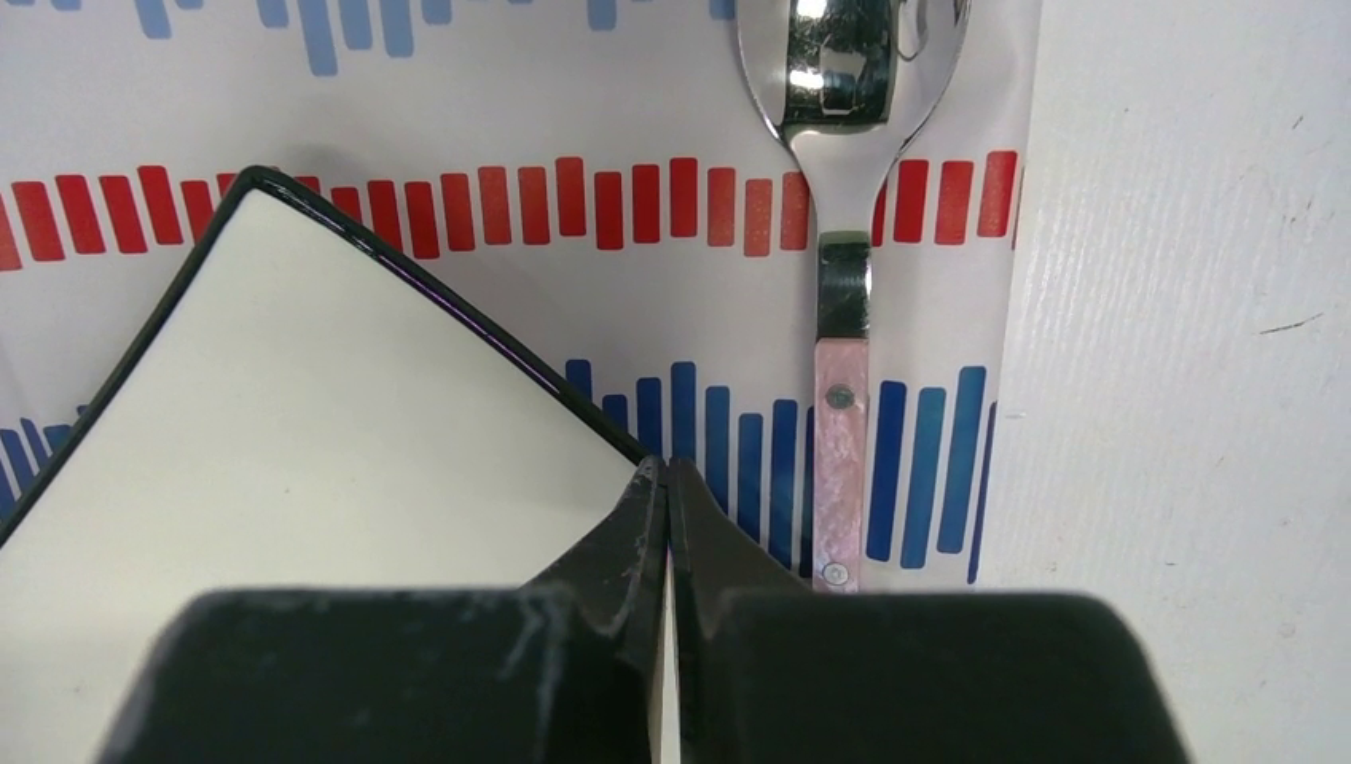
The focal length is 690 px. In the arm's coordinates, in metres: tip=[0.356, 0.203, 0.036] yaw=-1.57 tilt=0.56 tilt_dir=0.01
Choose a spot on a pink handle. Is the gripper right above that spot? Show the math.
Pink handle: pixel (841, 454)
Where the gripper would land: (672, 418)
Gap right in the picture ≈ 0.042 m
Gap up in the picture ≈ -0.006 m
Picture right, in the arm's axes = (cos(yaw), sin(yaw)) = (cos(-1.57), sin(-1.57)) = (0.001, -1.000)
Picture up, in the arm's axes = (-sin(yaw), cos(yaw)) = (1.000, 0.001)
Move = gap right × picture right + gap up × picture up = 0.042 × (0.001, -1.000) + (-0.006) × (1.000, 0.001) = (-0.006, -0.042) m
New position = tip + move = (0.356, 0.203) + (-0.006, -0.042) = (0.350, 0.161) m
Length of the move = √((-0.006)² + (-0.042)²) = 0.042 m
Lined up (within 0.02 m)? 0.042 ≥ 0.02, so no
